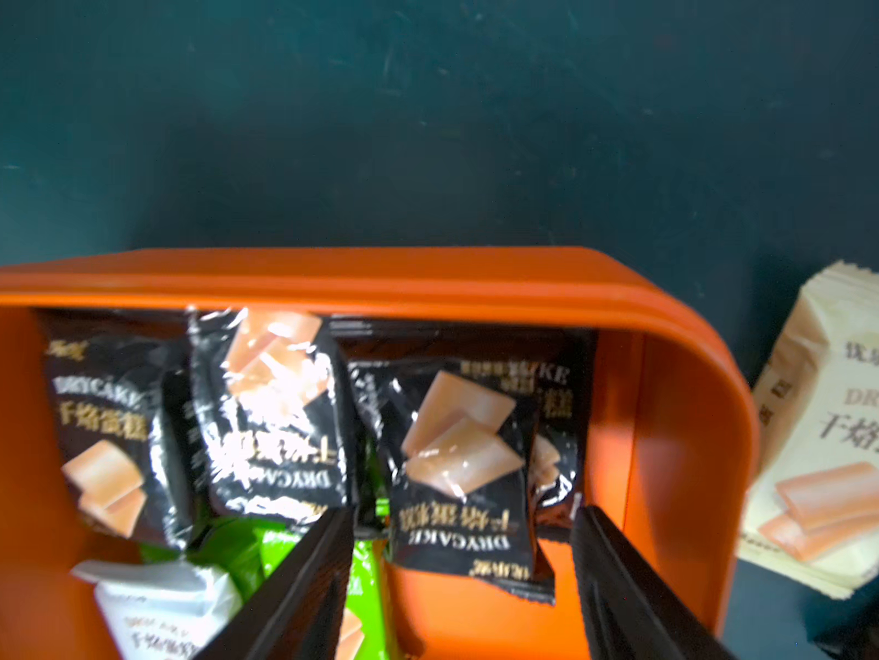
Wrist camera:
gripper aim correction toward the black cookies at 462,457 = left by 1 millimeter, then up by 21 millimeters
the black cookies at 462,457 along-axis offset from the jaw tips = 5 millimeters
